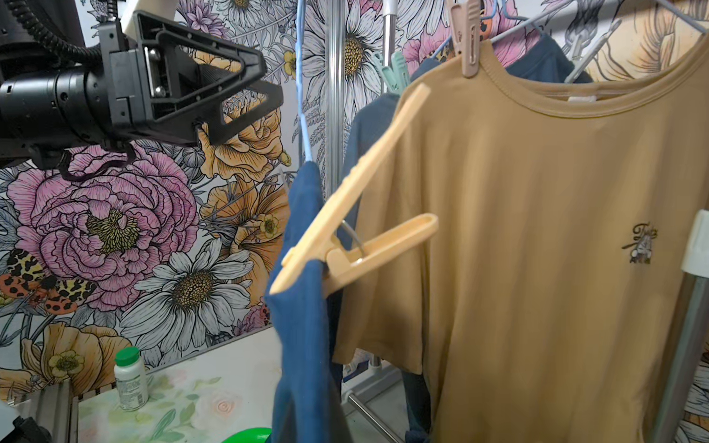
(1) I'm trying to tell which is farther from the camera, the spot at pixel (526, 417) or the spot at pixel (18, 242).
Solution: spot at pixel (18, 242)
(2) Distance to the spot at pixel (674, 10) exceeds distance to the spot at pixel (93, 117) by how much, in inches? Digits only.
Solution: 10.1
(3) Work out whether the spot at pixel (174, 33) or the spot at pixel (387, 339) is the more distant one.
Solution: spot at pixel (387, 339)
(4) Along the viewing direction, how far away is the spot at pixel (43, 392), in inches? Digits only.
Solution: 21.8
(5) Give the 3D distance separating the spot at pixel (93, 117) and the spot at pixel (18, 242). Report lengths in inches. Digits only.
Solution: 21.5
